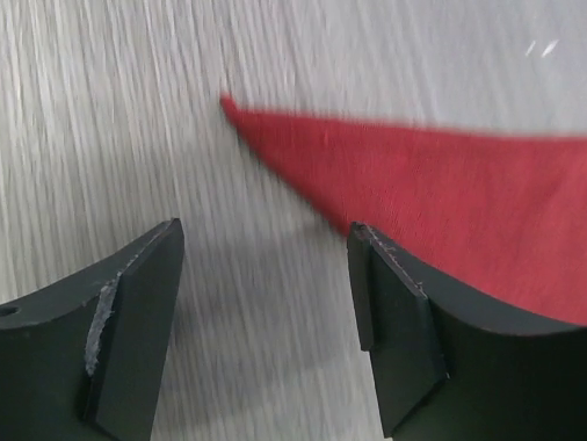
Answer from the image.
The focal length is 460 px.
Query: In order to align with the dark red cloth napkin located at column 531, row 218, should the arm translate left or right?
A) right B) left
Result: A
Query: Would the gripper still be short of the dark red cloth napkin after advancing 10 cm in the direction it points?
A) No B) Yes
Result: A
